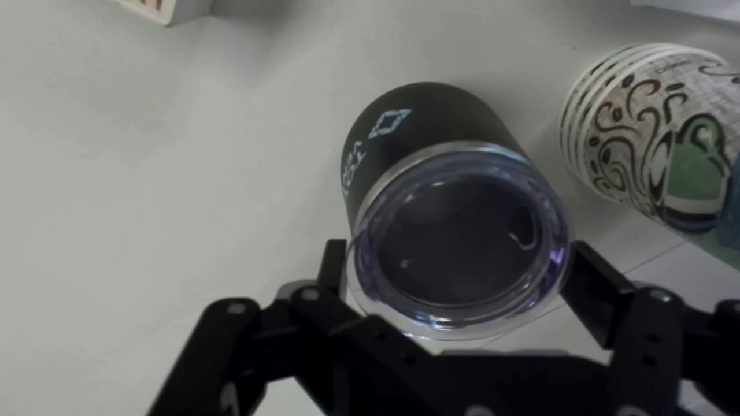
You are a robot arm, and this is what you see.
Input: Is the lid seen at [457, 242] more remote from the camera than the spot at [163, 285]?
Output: Nope
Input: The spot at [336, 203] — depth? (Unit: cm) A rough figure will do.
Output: 27 centimeters
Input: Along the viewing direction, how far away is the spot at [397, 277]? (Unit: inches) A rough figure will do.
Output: 7 inches
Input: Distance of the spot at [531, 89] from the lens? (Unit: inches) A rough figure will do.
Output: 10 inches
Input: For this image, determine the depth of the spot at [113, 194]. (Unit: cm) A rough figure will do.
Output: 26 centimeters
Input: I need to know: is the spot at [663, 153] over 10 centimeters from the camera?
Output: Yep
